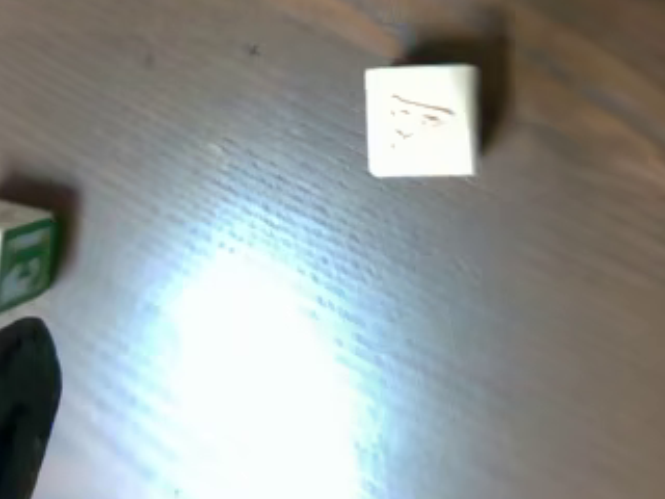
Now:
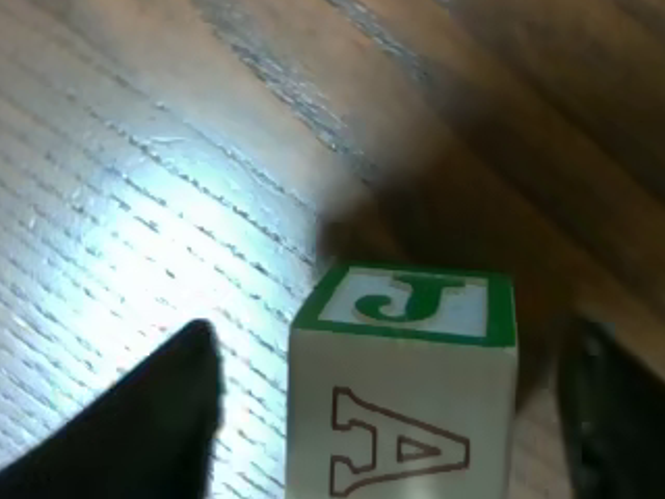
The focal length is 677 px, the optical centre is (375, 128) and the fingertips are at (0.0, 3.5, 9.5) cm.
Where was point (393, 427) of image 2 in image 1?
[418, 110]
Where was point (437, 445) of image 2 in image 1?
[438, 116]
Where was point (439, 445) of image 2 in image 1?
[439, 116]
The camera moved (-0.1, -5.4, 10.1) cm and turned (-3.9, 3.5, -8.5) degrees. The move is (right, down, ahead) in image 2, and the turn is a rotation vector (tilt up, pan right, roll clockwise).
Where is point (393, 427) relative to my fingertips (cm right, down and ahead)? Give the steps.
Match in image 1: (418, 110)
Lens distortion: small
With the camera's turn undone = (418, 110) rotated by (3.9, -3.5, 8.5) degrees = (382, 67)
Disparity in y = 67 - 427 = -360 px
Pixels from centre = 67 - 128 = -61 px
Depth = (focal length * move down - pixels from centre * move ahead) / disparity = (677 * (-5.4) - (-61) * 10.1) / (-360) = (-3655.8 - (-616.1)) / (-360) = -3039.7 / (-360) = 8.4 cm
Right of the camera = (x - centre x) * depth / focal length = (393 - 375) * 8.4 / 677 = 0.2 cm
Down from the camera = (y - centre y) * depth / focal length = (427 - 128) * 8.4 / 677 = 3.7 cm
From the fingertips = (right, down, depth) - fingertips = (0.2, 3.7, 8.4) - (0.0, 3.5, 9.5) = (0.2, 0.2, -1.1) cm
Is that point where the fingertips would close? yes
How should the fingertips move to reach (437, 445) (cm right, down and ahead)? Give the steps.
Match in image 1: (438, 116)
Lens distortion: small
With the camera's turn undone = (438, 116) rotated by (3.9, -3.5, 8.5) degrees = (401, 76)
Disparity in y = 76 - 445 = -369 px
Pixels from centre = 76 - 128 = -52 px
Depth = (focal length * move down - pixels from centre * move ahead) / disparity = (677 * (-5.4) - (-52) * 10.1) / (-369) = (-3655.8 - (-525.2)) / (-369) = -3130.6 / (-369) = 8.5 cm
Right of the camera = (x - centre x) * depth / focal length = (437 - 375) * 8.5 / 677 = 0.8 cm
Down from the camera = (y - centre y) * depth / focal length = (445 - 128) * 8.5 / 677 = 4.0 cm
From the fingertips = (right, down, depth) - fingertips = (0.8, 4.0, 8.5) - (0.0, 3.5, 9.5) = (0.8, 0.5, -1.0) cm
Is that point where the fingertips would close? yes
